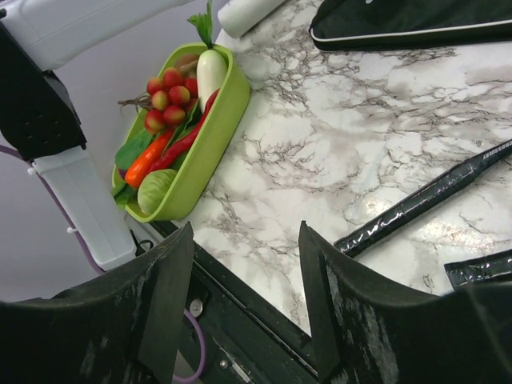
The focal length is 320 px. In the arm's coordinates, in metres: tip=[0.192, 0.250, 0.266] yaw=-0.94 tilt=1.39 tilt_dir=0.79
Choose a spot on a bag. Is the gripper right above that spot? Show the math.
Bag: pixel (346, 24)
Where the gripper would land: (409, 293)
Offset right in the picture ≈ 0.004 m
Offset up in the picture ≈ 0.380 m
Picture right, in the arm's axes = (cos(yaw), sin(yaw)) = (cos(-0.94), sin(-0.94)) = (0.590, -0.808)
Picture up, in the arm's axes = (-sin(yaw), cos(yaw)) = (0.808, 0.590)
Move = offset right × picture right + offset up × picture up = 0.004 × (0.590, -0.808) + 0.380 × (0.808, 0.590) = (0.309, 0.221) m
New position = tip + move = (0.192, 0.250) + (0.309, 0.221) = (0.501, 0.471) m
Distance to move = √(0.309² + 0.221²) = 0.380 m
Lined up (within 0.02 m)? 0.380 ≥ 0.02, so no
